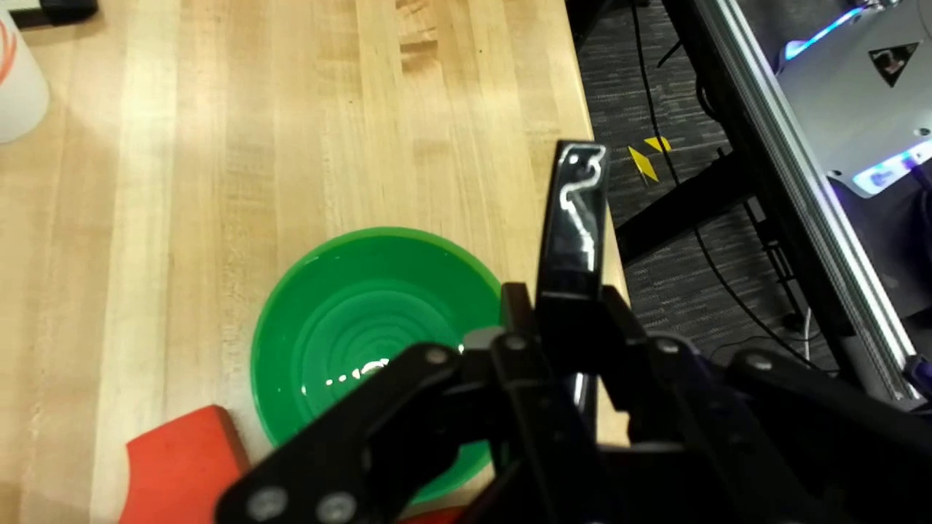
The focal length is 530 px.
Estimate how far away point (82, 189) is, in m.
0.278
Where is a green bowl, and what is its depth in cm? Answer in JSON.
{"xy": [378, 284], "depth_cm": 28.0}
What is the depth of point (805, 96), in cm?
52.9
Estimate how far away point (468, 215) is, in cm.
32.7
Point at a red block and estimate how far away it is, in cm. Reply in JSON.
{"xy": [183, 466], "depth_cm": 21.6}
